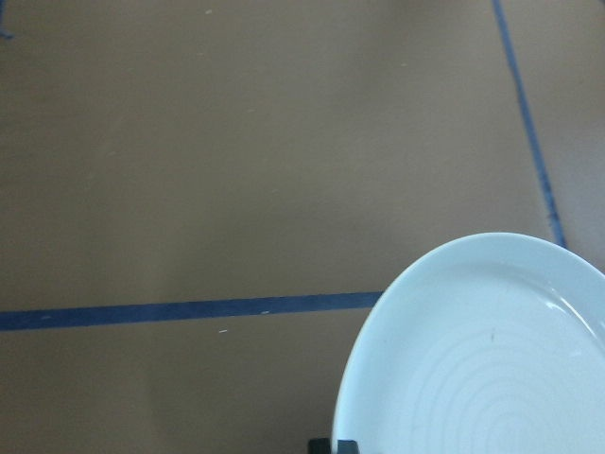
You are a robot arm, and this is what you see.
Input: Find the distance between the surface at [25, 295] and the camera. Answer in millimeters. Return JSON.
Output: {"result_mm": 227}
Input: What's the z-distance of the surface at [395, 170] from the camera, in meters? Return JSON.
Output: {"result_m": 0.317}
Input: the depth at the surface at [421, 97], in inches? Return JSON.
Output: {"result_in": 13.6}
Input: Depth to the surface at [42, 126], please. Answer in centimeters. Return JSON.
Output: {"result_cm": 25.8}
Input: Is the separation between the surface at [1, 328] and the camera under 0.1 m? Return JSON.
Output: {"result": false}
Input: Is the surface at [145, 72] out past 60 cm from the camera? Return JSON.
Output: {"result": false}
